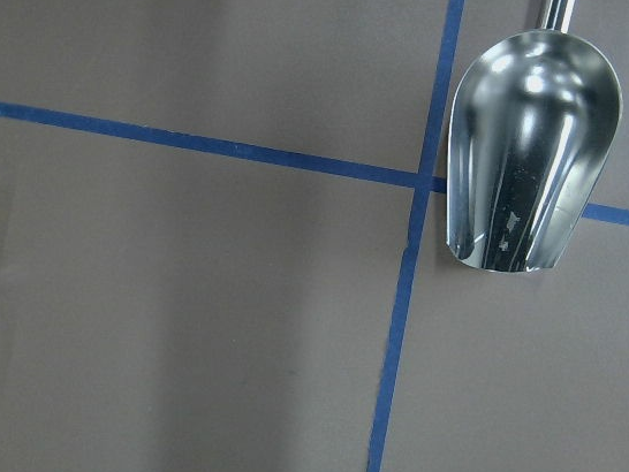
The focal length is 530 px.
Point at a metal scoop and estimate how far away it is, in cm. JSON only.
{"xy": [535, 152], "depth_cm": 32.3}
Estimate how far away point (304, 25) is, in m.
0.353
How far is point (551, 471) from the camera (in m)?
0.347
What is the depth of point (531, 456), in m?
0.347
